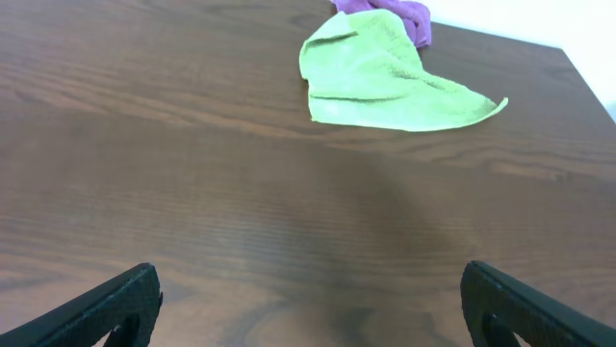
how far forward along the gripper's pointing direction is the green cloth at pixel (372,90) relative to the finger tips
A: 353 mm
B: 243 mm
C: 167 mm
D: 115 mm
A
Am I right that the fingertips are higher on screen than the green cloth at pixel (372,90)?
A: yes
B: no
B
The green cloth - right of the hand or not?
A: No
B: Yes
B
